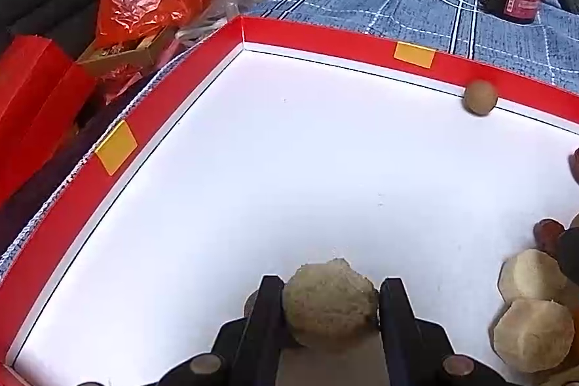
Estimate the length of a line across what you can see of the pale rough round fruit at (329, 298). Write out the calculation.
True size: about 2.5 cm
Edge pixels: (322, 262), (339, 350)
Size in the image = sqrt((339 - 322)^2 + (350 - 262)^2) = 90 px
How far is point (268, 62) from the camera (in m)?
0.27
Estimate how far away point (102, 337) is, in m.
0.14
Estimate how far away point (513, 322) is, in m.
0.14
